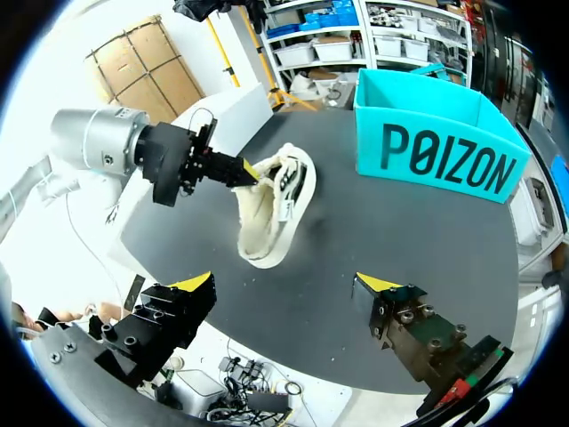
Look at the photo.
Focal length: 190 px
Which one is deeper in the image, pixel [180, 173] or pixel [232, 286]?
Pixel [232, 286].

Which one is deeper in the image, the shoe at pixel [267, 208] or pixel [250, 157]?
Pixel [250, 157].

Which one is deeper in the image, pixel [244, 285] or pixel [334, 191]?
Pixel [334, 191].

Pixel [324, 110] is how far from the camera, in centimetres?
Roughly 57.2 centimeters.

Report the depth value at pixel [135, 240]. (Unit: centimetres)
Roughly 47.6 centimeters.

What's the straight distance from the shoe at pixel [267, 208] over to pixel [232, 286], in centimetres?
Roughly 15.3 centimeters.

